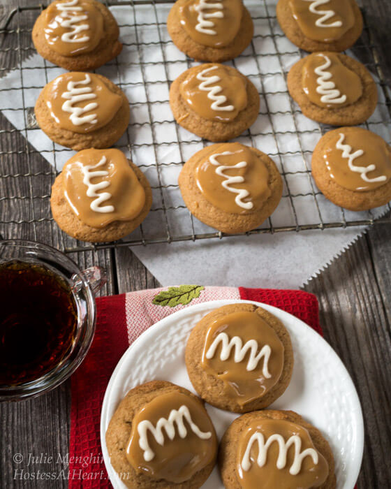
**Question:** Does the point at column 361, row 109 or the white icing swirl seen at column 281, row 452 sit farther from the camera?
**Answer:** The point at column 361, row 109 is more distant.

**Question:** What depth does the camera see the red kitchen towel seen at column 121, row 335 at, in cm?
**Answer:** Depth: 47.3 cm.

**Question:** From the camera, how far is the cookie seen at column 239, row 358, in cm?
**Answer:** That's 44.8 cm.

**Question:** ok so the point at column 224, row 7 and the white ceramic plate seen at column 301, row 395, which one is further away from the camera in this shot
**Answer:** I'd go with the point at column 224, row 7.

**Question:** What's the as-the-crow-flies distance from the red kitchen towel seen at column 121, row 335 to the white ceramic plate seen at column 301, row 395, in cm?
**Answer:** 13.3 cm

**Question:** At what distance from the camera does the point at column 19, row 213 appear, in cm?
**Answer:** 51.2 cm, roughly.

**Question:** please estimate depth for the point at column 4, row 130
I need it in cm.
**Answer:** 51.9 cm, roughly.

